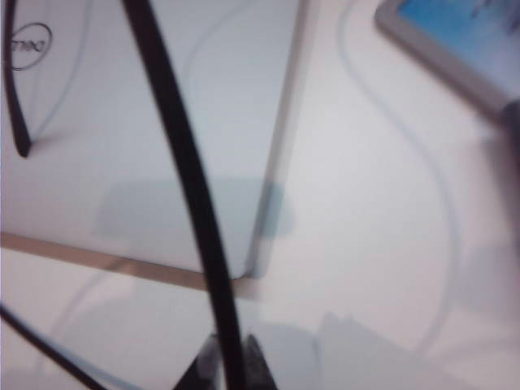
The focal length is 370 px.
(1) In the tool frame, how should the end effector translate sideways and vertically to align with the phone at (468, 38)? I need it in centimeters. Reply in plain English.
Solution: In the gripper's frame, pointing the fingers straight at the phone at (468, 38) calls for a shift of 9.4 centimeters to the right and 5.5 centimeters up.
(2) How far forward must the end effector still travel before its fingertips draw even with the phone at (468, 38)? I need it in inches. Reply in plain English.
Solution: The gripper's remaining advance to be level with the phone at (468, 38) is 4.4 inches.
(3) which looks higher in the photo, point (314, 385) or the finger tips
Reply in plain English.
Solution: In the photo, the finger tips appear higher than point (314, 385).
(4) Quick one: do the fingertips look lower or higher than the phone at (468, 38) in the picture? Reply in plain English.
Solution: The fingertips are lower in the picture.
